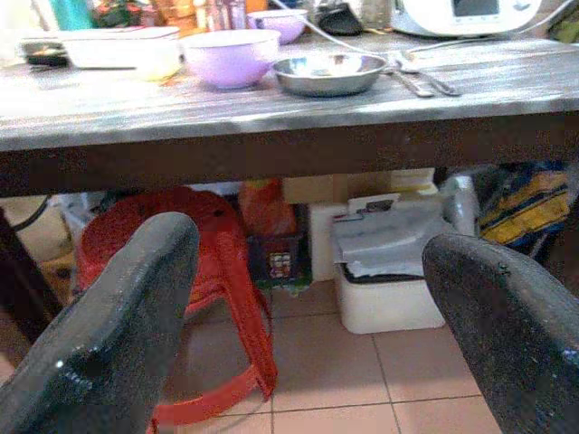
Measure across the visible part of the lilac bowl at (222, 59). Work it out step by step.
Physical span ≈ 12.5 cm
Edges: (185, 59), (276, 59)
Span in the image = 276 − 185 = 91 px
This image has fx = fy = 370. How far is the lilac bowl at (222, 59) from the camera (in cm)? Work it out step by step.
Depth = focal length × physical span ÷ span in the image = 370 × 12.5 ÷ 91 = 50.8 cm
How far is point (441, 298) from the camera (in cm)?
9.6
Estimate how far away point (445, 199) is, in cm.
106.7
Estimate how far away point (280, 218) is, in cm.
110.4
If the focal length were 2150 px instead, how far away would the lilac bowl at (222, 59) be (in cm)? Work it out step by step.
Depth = focal length × physical span ÷ span in the image = 2150 × 12.5 ÷ 91 = 295.3 cm
